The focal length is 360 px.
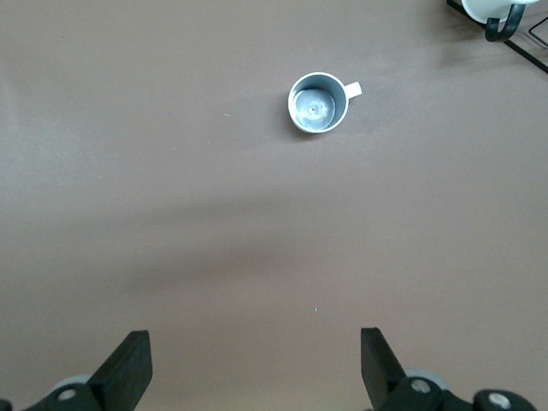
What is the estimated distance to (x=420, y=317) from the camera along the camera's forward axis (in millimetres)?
632

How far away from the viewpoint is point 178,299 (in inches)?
25.34

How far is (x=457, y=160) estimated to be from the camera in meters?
0.58

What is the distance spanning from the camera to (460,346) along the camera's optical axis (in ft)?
2.10

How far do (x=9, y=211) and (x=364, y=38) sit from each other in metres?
0.67

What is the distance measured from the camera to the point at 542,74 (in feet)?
1.83

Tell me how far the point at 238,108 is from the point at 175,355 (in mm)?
460

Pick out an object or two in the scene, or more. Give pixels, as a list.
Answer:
- black wire rack [538,38]

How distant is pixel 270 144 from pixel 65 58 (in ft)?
1.19

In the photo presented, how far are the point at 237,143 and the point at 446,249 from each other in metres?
0.40

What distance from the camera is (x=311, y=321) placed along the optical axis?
641 mm

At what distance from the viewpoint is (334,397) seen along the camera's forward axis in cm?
66.5

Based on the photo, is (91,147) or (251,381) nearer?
(91,147)

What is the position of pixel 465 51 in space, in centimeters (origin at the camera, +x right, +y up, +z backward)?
(30.3, 24.4, -55.6)

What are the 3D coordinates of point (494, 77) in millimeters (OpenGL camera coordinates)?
(353, 205, -561)

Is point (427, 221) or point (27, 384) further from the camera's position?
point (27, 384)

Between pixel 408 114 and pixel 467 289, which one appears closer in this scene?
pixel 408 114

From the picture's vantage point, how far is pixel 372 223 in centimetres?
60.8
